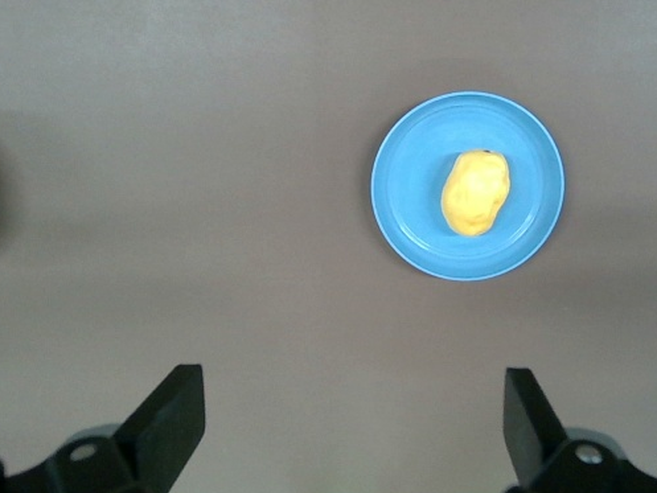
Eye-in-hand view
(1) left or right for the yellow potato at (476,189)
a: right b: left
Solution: a
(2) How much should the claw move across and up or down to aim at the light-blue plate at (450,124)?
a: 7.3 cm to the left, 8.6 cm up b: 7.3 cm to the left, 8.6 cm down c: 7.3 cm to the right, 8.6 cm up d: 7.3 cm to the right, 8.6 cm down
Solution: c
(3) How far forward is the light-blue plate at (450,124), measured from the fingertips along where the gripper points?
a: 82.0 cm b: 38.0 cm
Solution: b
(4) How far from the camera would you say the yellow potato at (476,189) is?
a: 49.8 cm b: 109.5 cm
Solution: a
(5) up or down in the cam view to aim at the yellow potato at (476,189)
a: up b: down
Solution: a
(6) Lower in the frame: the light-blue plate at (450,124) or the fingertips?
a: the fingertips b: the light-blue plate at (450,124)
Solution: a
